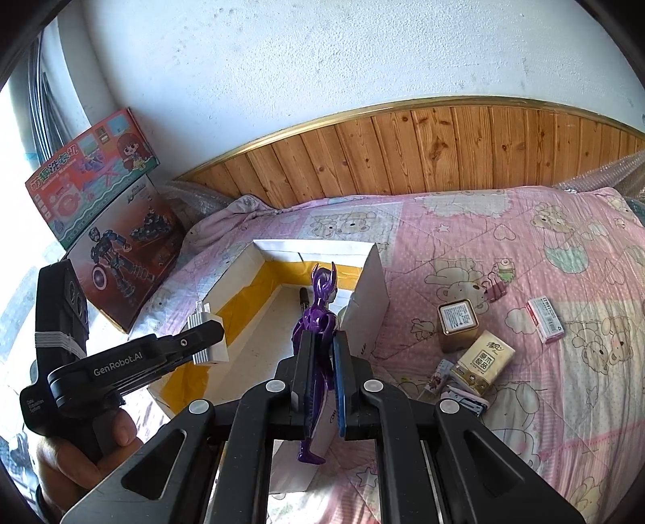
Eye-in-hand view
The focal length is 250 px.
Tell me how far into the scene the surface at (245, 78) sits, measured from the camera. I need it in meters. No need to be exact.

0.46 meters, roughly.

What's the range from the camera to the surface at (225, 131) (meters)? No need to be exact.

The camera is 0.59 meters from the surface at (225, 131).

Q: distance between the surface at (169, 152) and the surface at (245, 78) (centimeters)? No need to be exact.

approx 41 centimeters

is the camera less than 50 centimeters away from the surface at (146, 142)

no

